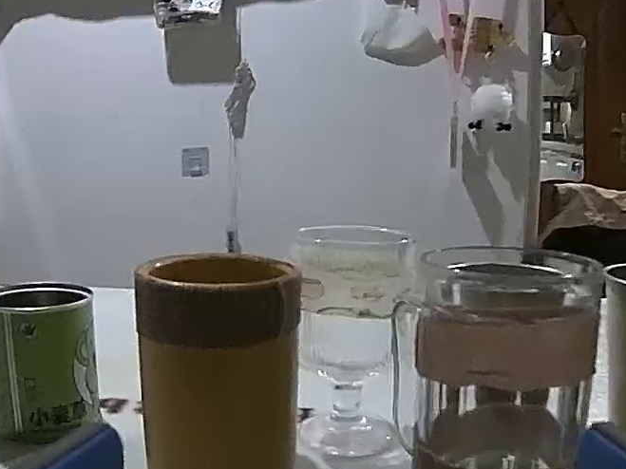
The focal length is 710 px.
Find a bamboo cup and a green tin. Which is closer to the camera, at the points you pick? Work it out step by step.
Bamboo cup: pixel (216, 402), depth ≈ 27.0 cm
Green tin: pixel (40, 361), depth ≈ 36.8 cm
Depths: 27.0 < 36.8
Closer to the camera: bamboo cup
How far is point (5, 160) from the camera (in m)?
1.337
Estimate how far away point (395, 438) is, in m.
0.406
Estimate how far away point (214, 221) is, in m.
1.365
